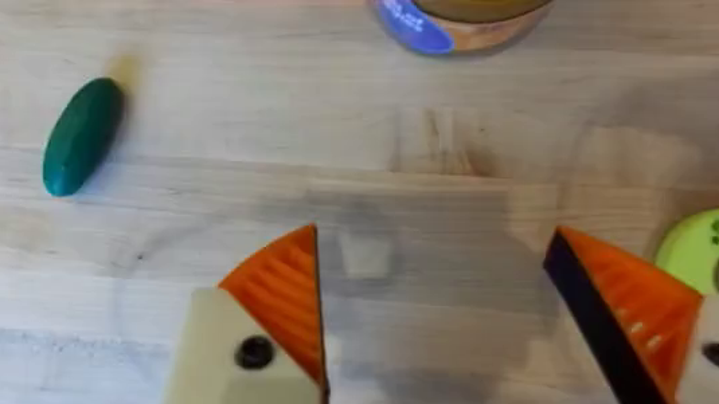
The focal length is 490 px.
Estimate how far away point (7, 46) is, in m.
0.40
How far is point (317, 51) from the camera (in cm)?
37.7
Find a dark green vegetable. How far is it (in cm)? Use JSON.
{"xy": [88, 122], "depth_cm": 35.0}
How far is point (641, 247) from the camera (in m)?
0.34
